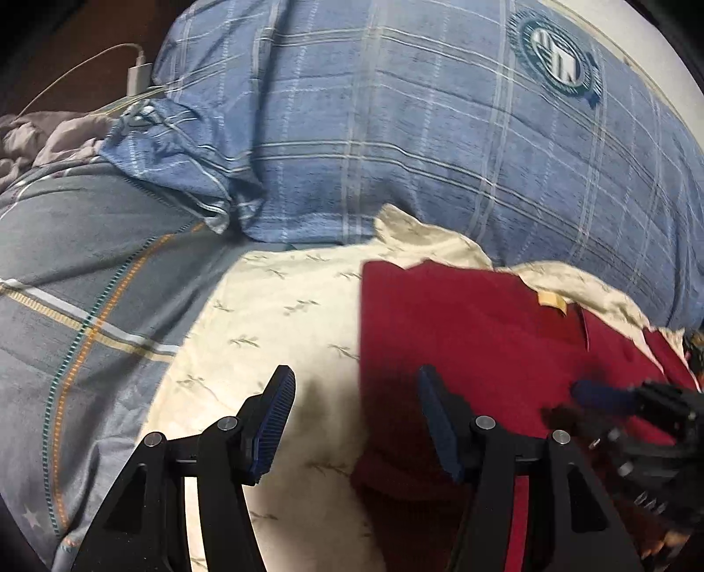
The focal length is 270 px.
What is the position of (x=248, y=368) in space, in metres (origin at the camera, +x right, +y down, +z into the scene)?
(-0.069, 0.044, 0.159)

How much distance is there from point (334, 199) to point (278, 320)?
0.147 meters

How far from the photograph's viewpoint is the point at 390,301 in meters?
0.179

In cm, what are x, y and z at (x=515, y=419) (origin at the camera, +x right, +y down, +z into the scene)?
(9.3, 7.0, 12.7)

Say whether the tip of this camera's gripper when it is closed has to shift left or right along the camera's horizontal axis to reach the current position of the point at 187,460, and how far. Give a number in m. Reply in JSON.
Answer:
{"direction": "left", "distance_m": 0.052}

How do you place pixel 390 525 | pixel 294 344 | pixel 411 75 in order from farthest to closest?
pixel 411 75 → pixel 294 344 → pixel 390 525

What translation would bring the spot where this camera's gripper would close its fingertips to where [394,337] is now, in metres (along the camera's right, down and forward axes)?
(0.023, -0.012, 0.030)

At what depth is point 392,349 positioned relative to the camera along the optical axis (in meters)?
0.155

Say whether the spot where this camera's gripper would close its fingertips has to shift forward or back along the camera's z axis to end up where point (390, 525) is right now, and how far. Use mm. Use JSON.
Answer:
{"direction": "back", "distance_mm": 31}

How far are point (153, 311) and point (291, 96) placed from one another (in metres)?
0.253

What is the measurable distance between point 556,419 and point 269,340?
0.196 m

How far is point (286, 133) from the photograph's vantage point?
24.0 cm

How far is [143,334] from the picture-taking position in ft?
0.534

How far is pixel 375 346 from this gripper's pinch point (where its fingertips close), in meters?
0.030

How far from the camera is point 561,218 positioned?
0.240m

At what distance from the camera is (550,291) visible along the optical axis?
0.840 feet

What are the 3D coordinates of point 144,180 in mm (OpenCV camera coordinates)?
(-194, -110, 173)

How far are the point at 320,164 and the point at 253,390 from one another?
8.57 inches

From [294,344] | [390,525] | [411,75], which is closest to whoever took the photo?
[390,525]

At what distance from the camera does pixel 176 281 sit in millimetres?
201

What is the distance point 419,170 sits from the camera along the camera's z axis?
24.1 centimetres

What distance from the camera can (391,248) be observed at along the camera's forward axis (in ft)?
0.812

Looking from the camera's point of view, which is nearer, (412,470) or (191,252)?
(412,470)

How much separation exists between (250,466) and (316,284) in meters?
0.164

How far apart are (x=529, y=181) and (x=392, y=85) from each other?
178 mm

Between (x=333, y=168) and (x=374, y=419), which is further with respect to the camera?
(x=333, y=168)

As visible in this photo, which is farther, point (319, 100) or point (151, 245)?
point (319, 100)
